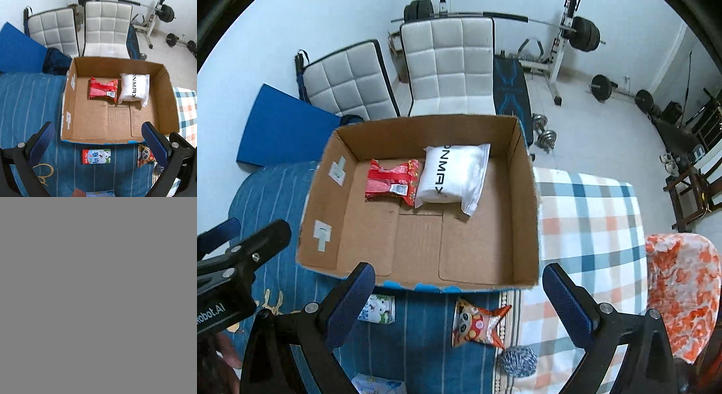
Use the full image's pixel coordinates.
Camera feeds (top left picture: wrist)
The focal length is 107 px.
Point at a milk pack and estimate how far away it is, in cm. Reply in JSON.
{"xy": [96, 156], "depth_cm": 28.1}
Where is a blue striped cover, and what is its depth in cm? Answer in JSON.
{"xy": [15, 108], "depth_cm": 33.2}
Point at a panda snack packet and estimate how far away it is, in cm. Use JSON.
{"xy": [145, 155], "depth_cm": 27.9}
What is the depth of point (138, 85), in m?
0.348
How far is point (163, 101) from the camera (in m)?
0.338
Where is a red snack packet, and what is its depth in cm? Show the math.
Location: (102, 89)
Edges: (89, 88), (117, 91)
Apparent size = sqrt((117 - 89)^2 + (91 - 88)^2) = 28 px
Physical size: about 9.9 cm
Distance = focal length * physical size / apparent size = 107 * 9.9 / 28 = 37.8 cm
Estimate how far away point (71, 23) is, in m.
0.642
